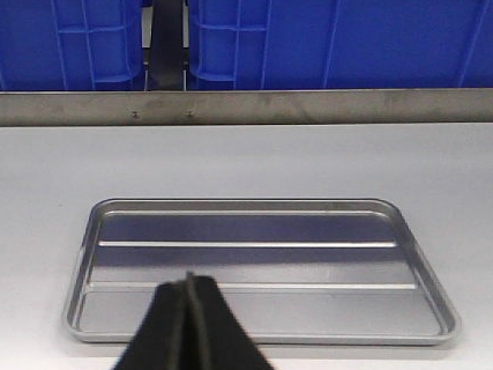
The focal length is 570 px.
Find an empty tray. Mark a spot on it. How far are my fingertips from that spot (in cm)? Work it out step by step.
Where the fingertips would meet: pixel (191, 323), depth ≈ 11.7 cm
Empty tray: pixel (261, 269), depth ≈ 39.3 cm
Ahead = object depth − fingertip depth = 39.3 − 11.7 = 27.6 cm
Right of the fingertips ≈ 5.6 cm
Down from the fingertips ≈ 3.9 cm
Distance = √(ahead² + right² + down²) = √(27.6² + 5.6² + 3.9²) = 28.4 cm
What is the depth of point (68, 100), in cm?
59.3
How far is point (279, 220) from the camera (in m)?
0.442
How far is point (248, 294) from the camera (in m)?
0.372
